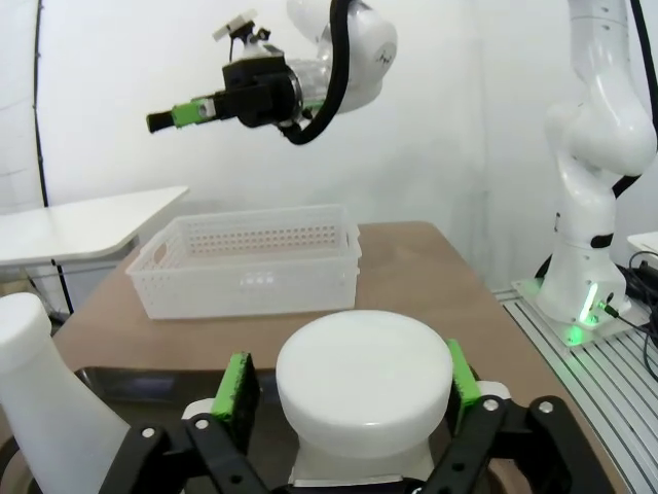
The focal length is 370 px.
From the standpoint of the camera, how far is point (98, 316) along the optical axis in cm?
44.1

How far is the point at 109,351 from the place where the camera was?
0.373 metres

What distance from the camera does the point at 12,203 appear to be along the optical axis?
1388mm

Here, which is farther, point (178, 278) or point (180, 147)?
point (180, 147)

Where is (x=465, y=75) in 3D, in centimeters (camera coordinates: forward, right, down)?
(117.2, 48.8, -63.1)

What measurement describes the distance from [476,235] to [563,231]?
33.77 inches

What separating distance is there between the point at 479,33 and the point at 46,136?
5.771ft

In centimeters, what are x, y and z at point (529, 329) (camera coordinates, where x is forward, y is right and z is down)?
(60.7, 36.9, 14.2)

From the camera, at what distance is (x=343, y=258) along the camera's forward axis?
406 millimetres

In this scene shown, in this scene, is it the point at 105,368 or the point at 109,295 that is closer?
the point at 105,368

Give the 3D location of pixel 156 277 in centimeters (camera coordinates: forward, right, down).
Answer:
(39.1, -19.4, 2.8)

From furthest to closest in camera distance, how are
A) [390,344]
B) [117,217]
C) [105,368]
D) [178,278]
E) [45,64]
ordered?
[45,64] > [117,217] > [178,278] > [105,368] > [390,344]

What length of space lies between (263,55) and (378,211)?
1019mm

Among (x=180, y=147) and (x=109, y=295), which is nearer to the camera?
(x=109, y=295)

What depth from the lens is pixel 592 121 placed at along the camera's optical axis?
0.467m

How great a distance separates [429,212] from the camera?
1382 millimetres

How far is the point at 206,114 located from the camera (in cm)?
32.4

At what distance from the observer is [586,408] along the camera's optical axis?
1.390 ft

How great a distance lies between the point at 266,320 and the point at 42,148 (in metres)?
1.503

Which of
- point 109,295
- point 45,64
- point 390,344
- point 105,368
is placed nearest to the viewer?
point 390,344

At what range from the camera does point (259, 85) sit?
0.350 metres

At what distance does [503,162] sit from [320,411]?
1.437m
